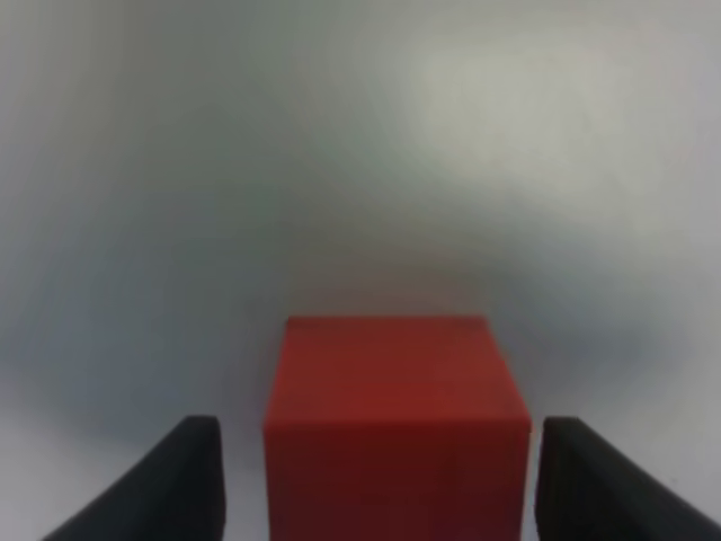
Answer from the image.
Query: Give the depth of the red block at x=398, y=424 relative to the camera. Measure in inches. Return JSON.
Result: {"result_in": 4}
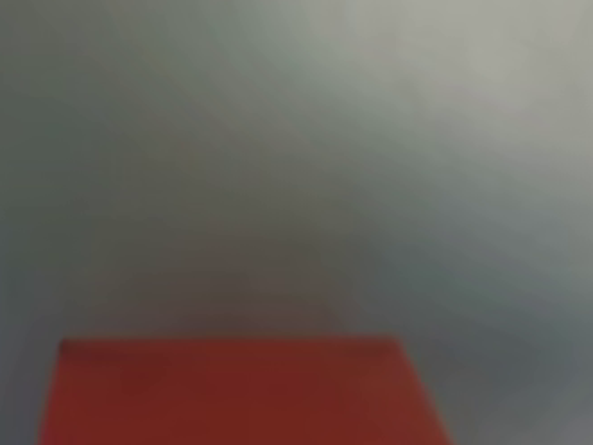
Query: Give the depth of pixel x=251, y=165 relative to the camera. Measure in inches. Return JSON.
Result: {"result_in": 5}
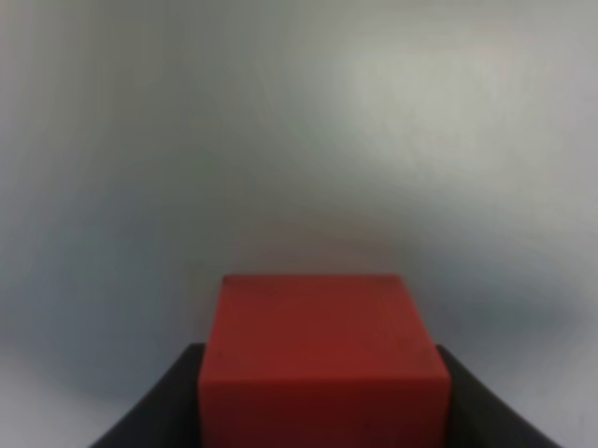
Query: Give the depth of pixel x=179, y=153 relative to the camera. Measure in inches. Return JSON.
Result: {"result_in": 5}
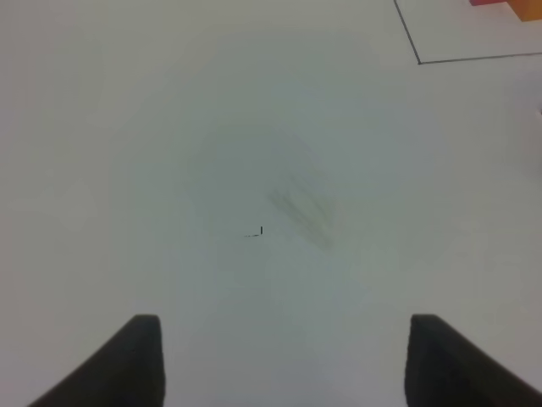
Query: Give the depth of pixel x=137, y=225 relative to the camera. Measure in inches. Return JSON.
Result: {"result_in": 16}
